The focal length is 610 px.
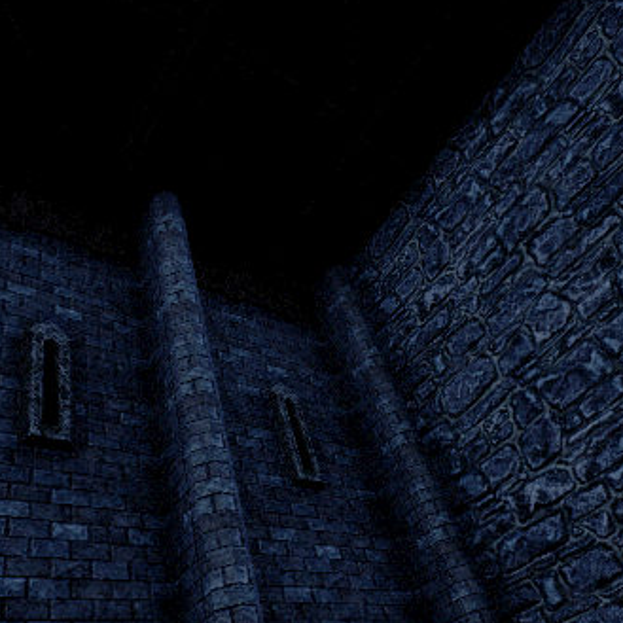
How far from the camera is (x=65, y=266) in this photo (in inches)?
318

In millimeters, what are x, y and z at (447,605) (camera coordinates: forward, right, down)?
(7060, 1666, 3617)

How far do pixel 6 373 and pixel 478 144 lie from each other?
731 centimetres

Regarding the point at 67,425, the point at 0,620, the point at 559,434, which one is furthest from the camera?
the point at 559,434

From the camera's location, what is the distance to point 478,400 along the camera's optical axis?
320 inches

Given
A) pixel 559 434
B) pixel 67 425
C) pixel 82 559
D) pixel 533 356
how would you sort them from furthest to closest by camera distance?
pixel 533 356 → pixel 559 434 → pixel 67 425 → pixel 82 559

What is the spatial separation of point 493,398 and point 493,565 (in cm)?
211

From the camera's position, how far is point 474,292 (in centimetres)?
877

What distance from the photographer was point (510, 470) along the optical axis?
7.40 metres

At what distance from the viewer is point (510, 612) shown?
678 centimetres

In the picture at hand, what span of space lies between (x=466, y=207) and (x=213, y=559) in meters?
6.44

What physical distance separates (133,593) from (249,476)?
224cm

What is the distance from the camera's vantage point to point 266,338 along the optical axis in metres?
9.69

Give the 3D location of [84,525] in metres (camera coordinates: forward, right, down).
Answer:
(5.52, -2.20, 2.08)

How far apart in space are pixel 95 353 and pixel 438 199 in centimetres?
577

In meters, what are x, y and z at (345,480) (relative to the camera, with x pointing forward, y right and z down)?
(8.33, 0.47, 2.42)

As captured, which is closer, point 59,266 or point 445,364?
point 59,266

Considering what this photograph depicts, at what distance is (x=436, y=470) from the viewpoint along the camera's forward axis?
8286 millimetres

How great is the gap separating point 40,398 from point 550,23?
8380 mm

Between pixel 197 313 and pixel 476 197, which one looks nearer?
pixel 197 313

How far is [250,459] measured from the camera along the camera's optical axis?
7513mm

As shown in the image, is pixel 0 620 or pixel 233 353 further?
pixel 233 353

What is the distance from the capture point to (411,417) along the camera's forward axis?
29.3 feet
